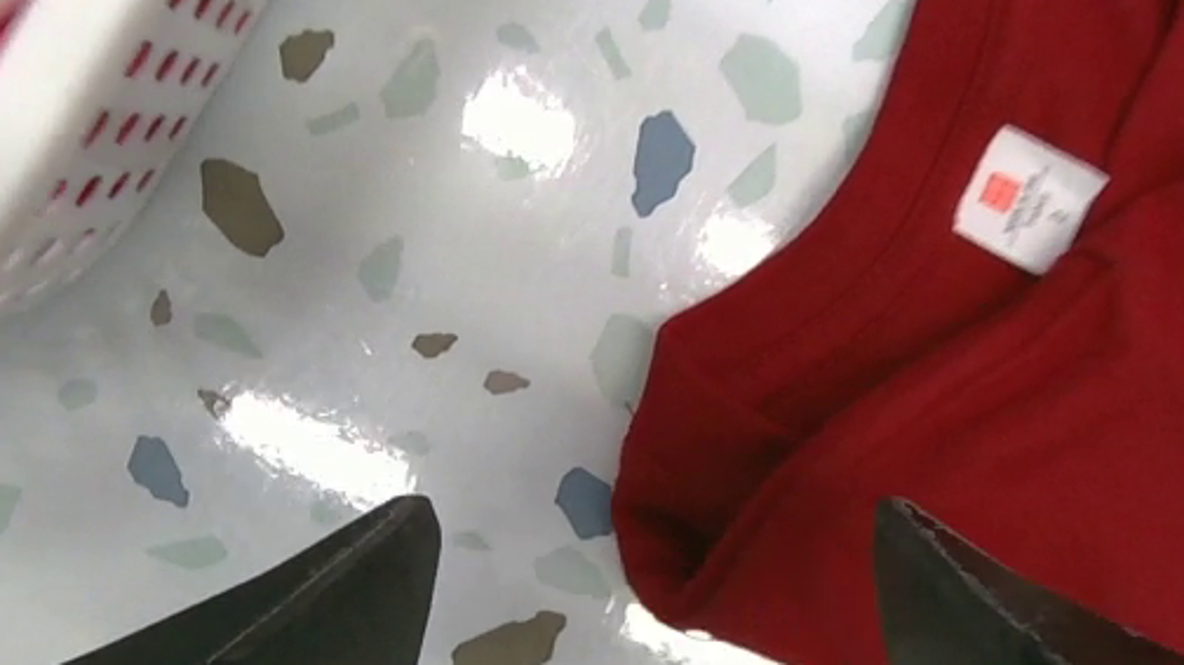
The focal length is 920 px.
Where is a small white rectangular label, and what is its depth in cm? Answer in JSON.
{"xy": [1027, 196], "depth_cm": 19.8}
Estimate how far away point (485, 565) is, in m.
0.19
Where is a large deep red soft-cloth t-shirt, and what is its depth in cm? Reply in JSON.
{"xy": [1180, 424], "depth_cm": 20.1}
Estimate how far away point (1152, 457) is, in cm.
20.1
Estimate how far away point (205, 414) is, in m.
0.18
